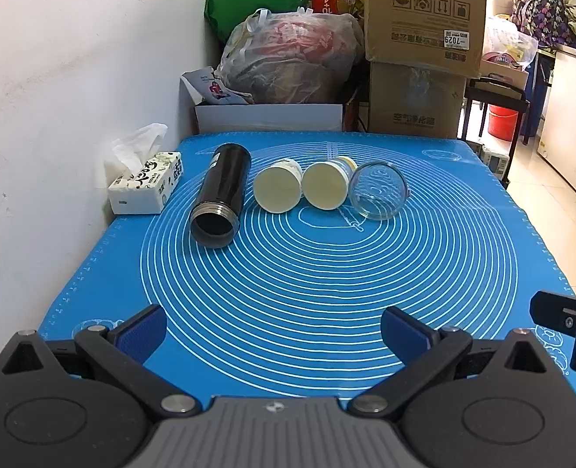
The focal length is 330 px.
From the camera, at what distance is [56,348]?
0.08m

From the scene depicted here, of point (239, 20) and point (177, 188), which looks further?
point (239, 20)

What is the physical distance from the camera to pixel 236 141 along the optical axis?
71.3 cm

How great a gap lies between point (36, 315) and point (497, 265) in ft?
2.00

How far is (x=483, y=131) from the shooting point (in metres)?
2.00

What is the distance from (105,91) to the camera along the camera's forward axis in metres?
0.44

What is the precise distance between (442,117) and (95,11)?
2.579 ft

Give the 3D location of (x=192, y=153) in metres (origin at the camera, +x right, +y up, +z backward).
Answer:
(-0.207, 0.175, -0.676)

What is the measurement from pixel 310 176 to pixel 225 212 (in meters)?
0.14

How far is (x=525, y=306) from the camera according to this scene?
31.0 centimetres

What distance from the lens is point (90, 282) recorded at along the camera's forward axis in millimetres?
371

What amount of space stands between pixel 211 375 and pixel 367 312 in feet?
0.55

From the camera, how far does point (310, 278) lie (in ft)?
1.23

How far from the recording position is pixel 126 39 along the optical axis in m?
0.46

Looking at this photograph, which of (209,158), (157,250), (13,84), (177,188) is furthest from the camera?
(209,158)

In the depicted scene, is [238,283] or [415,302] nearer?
[415,302]

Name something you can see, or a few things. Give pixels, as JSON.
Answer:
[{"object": "glass cup", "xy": [378, 190]}]

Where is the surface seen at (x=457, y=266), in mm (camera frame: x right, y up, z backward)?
(214, -42, -374)
